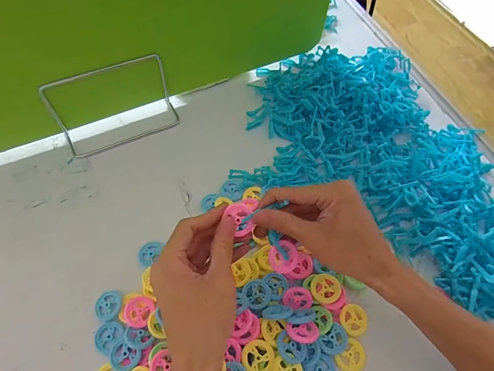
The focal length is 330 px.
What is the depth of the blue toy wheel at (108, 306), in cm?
33.4
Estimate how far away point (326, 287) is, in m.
0.33
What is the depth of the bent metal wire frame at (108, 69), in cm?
42.6
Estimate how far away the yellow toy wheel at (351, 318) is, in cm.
33.1
